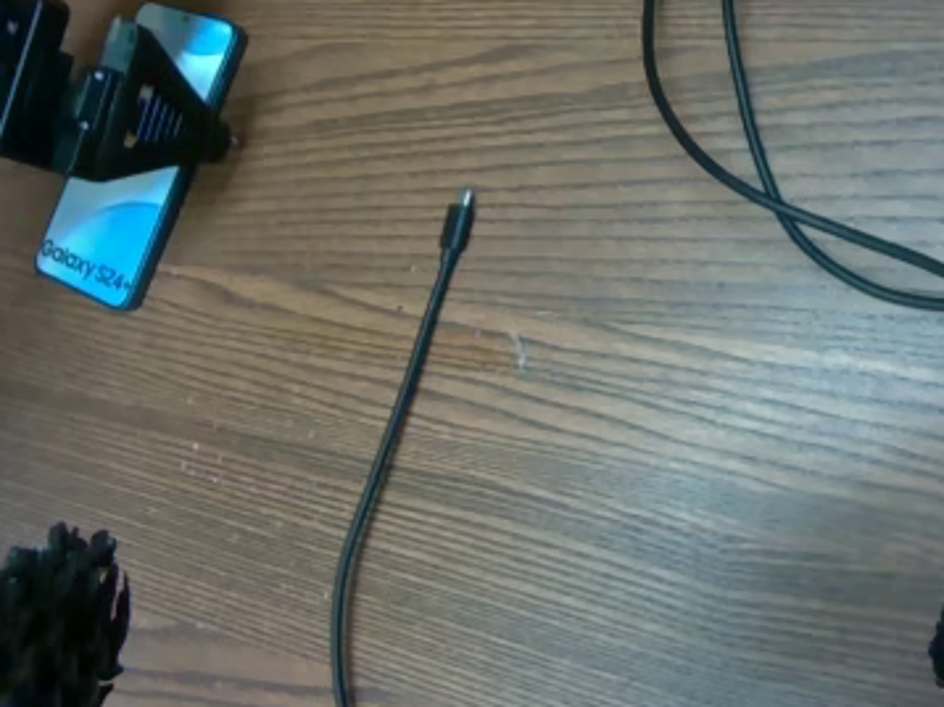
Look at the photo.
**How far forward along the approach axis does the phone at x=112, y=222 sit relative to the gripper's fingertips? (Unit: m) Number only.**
0.336

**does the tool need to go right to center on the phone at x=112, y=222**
No.

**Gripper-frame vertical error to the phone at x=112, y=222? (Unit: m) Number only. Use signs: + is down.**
0.087

